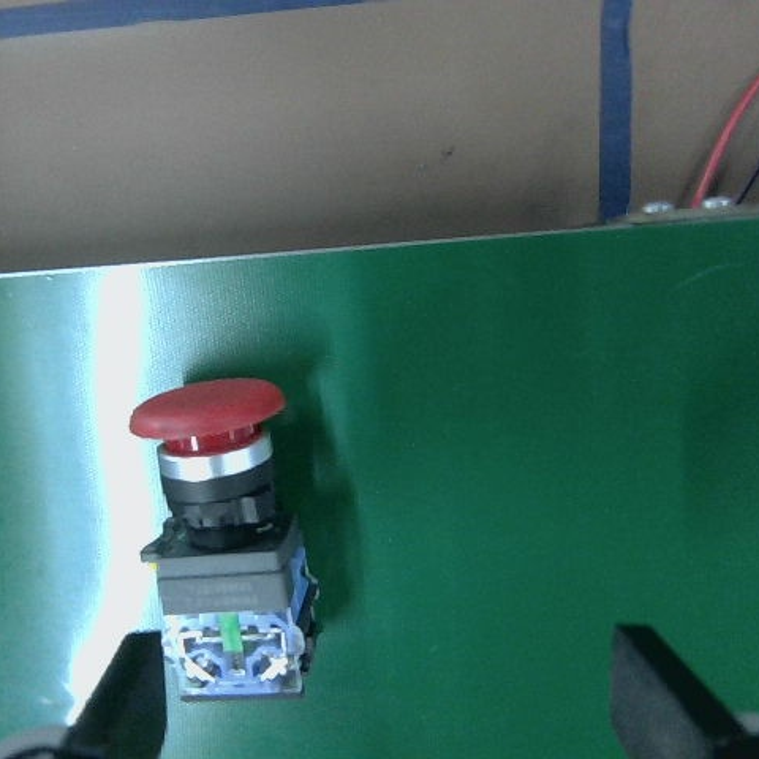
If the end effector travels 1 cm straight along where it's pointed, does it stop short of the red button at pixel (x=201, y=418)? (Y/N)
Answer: Y
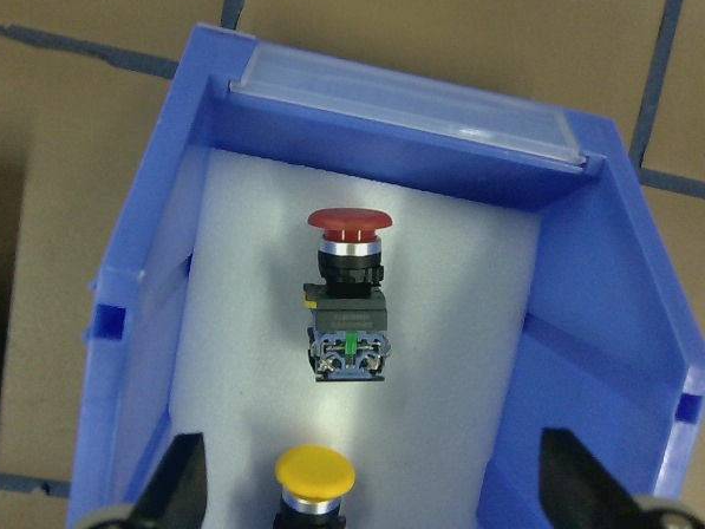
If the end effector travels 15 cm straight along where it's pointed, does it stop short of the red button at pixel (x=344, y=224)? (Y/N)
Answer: N
